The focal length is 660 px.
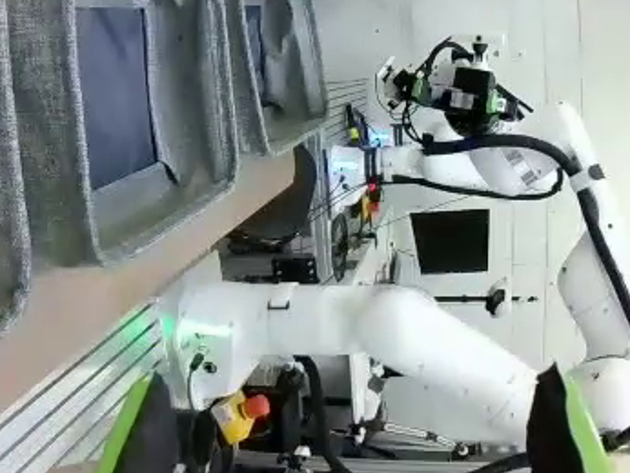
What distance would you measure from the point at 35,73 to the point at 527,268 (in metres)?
3.55

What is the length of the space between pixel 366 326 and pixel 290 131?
29.0cm

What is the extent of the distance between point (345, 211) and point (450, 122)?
4.454 feet

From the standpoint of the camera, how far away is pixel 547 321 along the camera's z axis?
370.6 centimetres

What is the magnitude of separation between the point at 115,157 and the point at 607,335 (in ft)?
2.35

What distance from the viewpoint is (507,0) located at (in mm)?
3239

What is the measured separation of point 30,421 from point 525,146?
75.1cm

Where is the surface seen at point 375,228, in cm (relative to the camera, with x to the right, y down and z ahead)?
(23.3, -3.1, 251.4)

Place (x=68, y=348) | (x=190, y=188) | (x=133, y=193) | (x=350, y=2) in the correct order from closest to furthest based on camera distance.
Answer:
(x=68, y=348) → (x=133, y=193) → (x=190, y=188) → (x=350, y=2)

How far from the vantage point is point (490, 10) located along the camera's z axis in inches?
128.82

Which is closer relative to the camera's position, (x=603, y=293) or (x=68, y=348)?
(x=68, y=348)

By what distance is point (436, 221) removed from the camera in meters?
2.96

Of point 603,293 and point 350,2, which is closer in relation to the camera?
point 603,293

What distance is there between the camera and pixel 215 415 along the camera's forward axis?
1.07 metres

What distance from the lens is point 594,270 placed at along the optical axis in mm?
912

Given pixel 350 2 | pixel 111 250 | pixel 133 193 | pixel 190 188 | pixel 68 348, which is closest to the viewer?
pixel 111 250

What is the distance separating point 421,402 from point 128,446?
3887mm

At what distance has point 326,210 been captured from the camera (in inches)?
80.75

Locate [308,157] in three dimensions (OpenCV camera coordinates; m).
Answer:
(-0.017, -0.217, 1.806)

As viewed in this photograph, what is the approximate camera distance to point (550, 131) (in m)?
0.95

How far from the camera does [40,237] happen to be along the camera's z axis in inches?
16.26

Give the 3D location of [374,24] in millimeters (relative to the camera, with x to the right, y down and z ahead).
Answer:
(321, -1147, 3445)

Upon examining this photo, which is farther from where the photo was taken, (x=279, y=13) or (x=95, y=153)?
(x=279, y=13)
